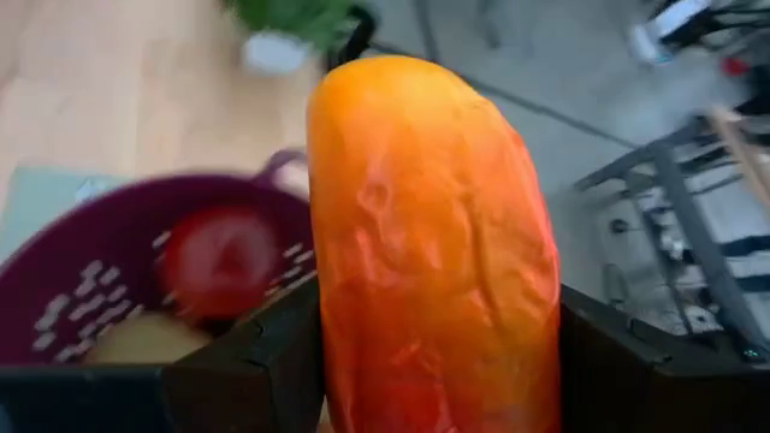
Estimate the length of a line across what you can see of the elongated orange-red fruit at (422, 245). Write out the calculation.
Physical size ≈ 5.0 cm
Opposite edges: (317, 250), (555, 240)
Size in pixels = √((555 − 317)² + (250 − 240)²) = 238 px
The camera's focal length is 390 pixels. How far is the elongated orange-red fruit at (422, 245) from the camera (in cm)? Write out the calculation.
Depth = focal length × physical size ÷ size in pixels = 390 × 5.0 ÷ 238 = 8.2 cm
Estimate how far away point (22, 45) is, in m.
0.349
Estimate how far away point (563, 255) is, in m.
2.120
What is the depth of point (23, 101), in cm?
33.1
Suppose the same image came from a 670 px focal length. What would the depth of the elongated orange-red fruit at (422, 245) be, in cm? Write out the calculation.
Depth = focal length × physical size ÷ size in pixels = 670 × 5.0 ÷ 238 = 14.1 cm
